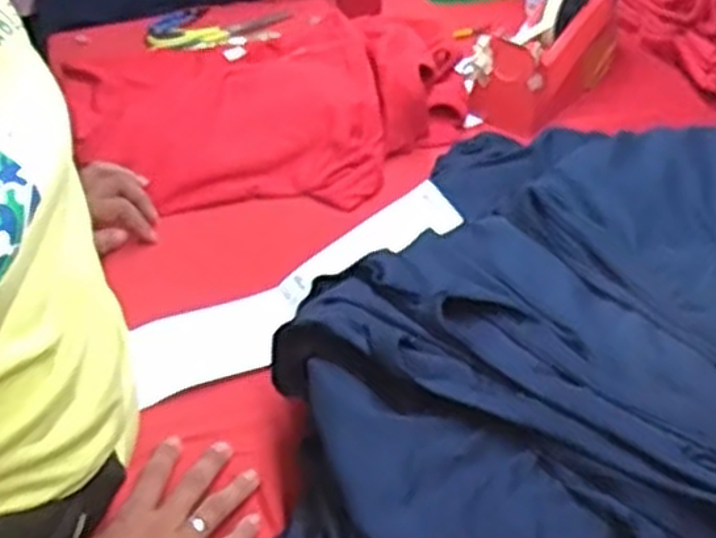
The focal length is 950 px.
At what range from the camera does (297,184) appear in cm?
89.3

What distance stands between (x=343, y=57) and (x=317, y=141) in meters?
0.14

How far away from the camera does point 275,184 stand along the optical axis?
2.914 ft

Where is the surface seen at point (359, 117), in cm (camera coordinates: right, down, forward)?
(0.3, -14.4, 92.1)

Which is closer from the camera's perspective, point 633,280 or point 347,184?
point 633,280

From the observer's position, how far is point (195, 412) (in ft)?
2.25

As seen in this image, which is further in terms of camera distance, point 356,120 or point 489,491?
point 356,120

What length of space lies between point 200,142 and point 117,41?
27.5cm

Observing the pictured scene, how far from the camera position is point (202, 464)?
63.6 centimetres

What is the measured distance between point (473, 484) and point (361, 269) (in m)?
0.20

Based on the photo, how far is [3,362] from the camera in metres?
0.50

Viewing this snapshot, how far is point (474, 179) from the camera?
80.8cm

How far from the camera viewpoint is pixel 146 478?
620 millimetres

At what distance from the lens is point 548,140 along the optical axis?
82.4 centimetres

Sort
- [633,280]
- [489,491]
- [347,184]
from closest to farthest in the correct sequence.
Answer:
[489,491], [633,280], [347,184]

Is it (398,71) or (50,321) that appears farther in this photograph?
(398,71)

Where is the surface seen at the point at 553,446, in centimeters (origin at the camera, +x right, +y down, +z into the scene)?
(11.4, 10.3, 53.7)

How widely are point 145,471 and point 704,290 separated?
1.247 ft

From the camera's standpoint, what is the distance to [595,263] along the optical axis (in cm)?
63.8

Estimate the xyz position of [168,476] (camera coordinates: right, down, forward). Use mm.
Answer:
(-124, 138, 626)

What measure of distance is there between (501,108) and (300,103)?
204 mm

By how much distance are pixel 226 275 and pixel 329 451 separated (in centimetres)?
32.3

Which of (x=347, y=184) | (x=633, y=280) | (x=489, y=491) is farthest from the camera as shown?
(x=347, y=184)
